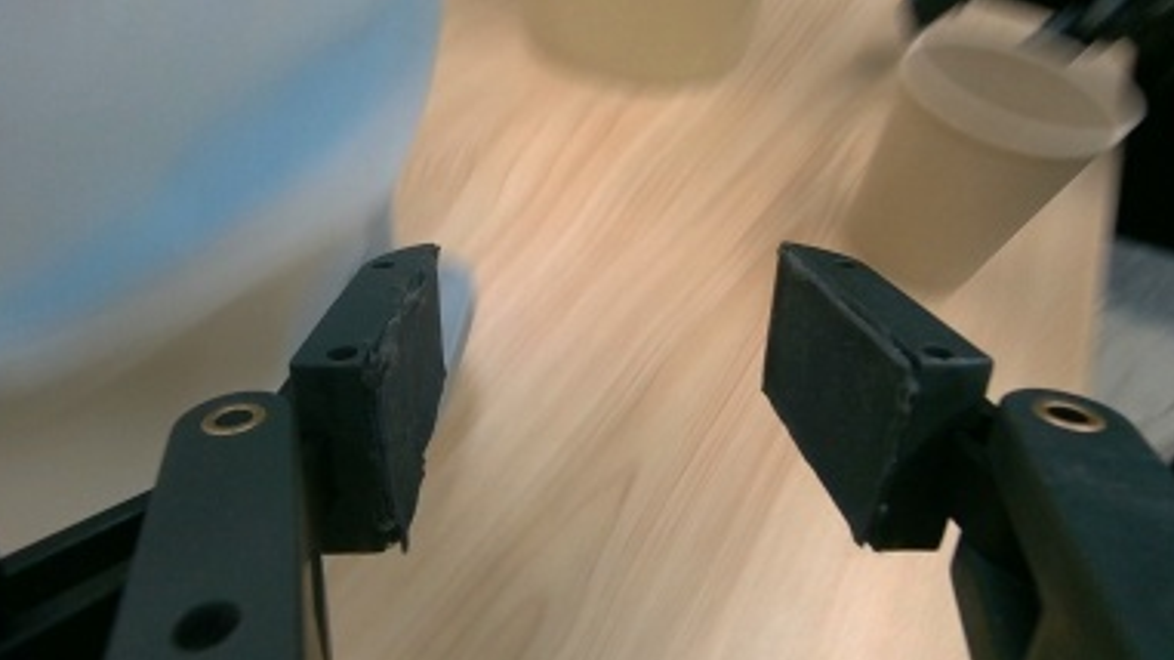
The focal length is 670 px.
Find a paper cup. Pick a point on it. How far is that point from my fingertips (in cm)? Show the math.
Where the fingertips would meet: at (590, 285), depth ≈ 10.8 cm
Paper cup: at (996, 143), depth ≈ 21.7 cm
Ahead = object depth − fingertip depth = 21.7 − 10.8 = 10.9 cm
Right of the fingertips ≈ 13.8 cm
Down from the fingertips ≈ -5.1 cm
Total distance = √(ahead² + right² + down²) = √(10.9² + 13.8² + (-5.1)²) = 18.3 cm
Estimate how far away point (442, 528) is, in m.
0.20
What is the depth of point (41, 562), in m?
0.06
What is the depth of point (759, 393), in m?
0.24
